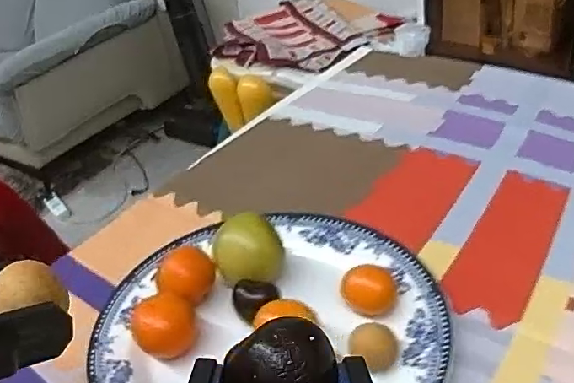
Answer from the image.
Query: To crop the big yellow-green fruit near (249, 251) out of the photo while keeping the dark purple-black fruit near (281, 369), which edge should you trim from: top or bottom?
Result: top
Query: If the photo were a map with north at the top, would the dark purple-black fruit near (281, 369) be south of the big yellow-green fruit near (249, 251)?
Result: yes
